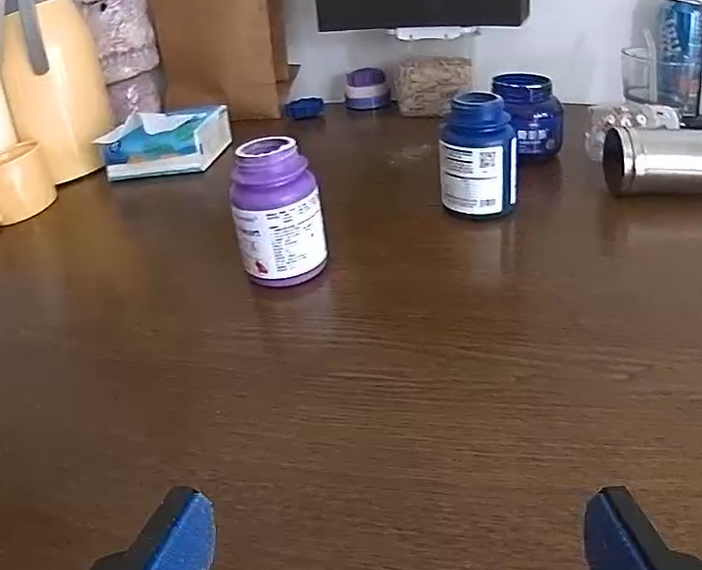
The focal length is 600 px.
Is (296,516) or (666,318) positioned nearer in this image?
(296,516)

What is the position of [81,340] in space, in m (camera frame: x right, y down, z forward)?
(-0.201, 0.038, 0.414)

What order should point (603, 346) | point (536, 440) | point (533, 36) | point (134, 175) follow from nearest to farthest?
point (536, 440)
point (603, 346)
point (134, 175)
point (533, 36)

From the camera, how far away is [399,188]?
562 mm

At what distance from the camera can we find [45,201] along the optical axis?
664mm

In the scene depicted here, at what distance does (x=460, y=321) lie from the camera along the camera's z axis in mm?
377

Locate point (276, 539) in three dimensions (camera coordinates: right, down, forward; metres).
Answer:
(-0.035, 0.115, 0.256)

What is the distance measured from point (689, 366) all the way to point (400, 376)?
0.173 m

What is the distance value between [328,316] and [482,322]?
0.102 metres

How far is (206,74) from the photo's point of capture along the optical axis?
82.7cm

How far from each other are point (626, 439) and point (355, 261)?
0.808 ft

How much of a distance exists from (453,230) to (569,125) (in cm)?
31.5

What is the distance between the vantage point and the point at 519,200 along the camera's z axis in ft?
1.691

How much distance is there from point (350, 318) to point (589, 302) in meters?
0.160

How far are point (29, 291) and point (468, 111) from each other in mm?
408

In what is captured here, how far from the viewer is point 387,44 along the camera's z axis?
804mm

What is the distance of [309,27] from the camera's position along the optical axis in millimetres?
816

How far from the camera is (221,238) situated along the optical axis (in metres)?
0.520

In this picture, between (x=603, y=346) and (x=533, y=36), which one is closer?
(x=603, y=346)

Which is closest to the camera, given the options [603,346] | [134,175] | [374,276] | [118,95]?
[603,346]

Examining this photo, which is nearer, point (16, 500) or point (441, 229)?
point (16, 500)

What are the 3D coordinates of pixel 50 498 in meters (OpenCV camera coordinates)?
(-0.170, 0.114, 0.289)

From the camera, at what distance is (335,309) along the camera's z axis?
1.331 feet
